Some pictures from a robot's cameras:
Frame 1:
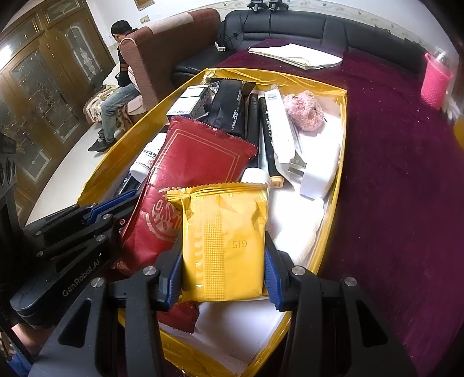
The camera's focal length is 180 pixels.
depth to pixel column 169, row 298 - 6.5 cm.
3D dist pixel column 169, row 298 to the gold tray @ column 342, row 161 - 14.4 cm.
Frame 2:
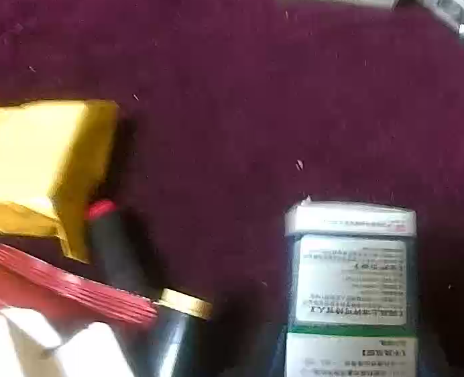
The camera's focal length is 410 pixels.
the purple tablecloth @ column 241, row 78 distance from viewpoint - 19.7 cm.
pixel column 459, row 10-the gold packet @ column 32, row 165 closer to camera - The gold packet @ column 32, row 165.
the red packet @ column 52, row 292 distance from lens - 13.7 cm.
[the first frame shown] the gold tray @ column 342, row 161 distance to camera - 12.4 cm.
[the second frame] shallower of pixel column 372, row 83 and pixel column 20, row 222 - Pixel column 20, row 222.
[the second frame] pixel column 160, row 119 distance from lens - 18.9 cm.
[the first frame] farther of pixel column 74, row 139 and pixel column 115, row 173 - Pixel column 74, row 139.
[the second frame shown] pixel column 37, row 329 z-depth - 10.7 cm.
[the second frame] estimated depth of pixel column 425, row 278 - 14.5 cm.
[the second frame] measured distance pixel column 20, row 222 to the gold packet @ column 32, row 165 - 2.4 cm.
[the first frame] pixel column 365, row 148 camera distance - 17.8 cm.
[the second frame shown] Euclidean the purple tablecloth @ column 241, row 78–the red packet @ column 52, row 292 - 12.8 cm.
